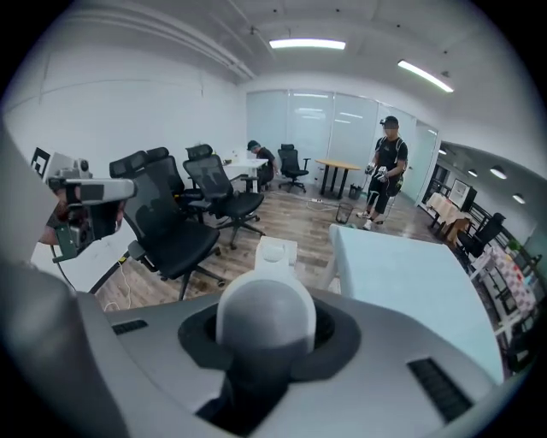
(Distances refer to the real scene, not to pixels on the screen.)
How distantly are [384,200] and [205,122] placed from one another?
3.261 metres

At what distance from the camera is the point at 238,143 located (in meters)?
2.856

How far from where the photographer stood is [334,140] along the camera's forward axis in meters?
2.627

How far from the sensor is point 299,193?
8.931 ft

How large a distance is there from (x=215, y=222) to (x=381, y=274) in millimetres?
1899

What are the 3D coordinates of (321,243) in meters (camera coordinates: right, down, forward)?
(0.592, 0.268, 1.491)

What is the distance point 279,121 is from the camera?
2705 millimetres

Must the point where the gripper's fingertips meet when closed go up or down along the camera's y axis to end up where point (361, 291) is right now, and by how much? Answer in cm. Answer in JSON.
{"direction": "down", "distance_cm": 14.5}

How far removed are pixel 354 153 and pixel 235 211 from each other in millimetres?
3162

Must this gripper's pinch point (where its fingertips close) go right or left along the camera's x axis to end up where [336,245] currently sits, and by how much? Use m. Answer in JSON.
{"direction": "right", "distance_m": 0.278}

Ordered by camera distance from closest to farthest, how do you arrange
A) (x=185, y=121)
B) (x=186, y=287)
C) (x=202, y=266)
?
(x=186, y=287), (x=202, y=266), (x=185, y=121)

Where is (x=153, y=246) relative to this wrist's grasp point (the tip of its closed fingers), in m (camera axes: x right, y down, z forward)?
(-0.924, 0.146, 0.676)

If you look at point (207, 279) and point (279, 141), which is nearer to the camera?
point (207, 279)

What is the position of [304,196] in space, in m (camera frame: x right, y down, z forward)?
(0.664, -0.518, 2.613)

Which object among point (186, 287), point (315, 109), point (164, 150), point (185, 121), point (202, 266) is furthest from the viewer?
point (315, 109)

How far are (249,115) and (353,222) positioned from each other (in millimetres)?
3478

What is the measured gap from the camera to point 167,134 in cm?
134.2

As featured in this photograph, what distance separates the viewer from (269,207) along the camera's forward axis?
2.179 m

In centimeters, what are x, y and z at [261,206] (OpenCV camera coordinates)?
(-18.6, -25.0, 218.7)

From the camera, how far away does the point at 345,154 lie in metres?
2.700

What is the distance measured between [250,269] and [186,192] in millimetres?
1396

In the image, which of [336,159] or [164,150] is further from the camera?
[336,159]

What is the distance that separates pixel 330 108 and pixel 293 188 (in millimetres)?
2139

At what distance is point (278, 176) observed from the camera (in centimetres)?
338.1

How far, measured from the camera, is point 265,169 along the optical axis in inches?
90.09

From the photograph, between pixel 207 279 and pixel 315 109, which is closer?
pixel 207 279

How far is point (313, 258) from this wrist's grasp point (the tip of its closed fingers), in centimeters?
131.9
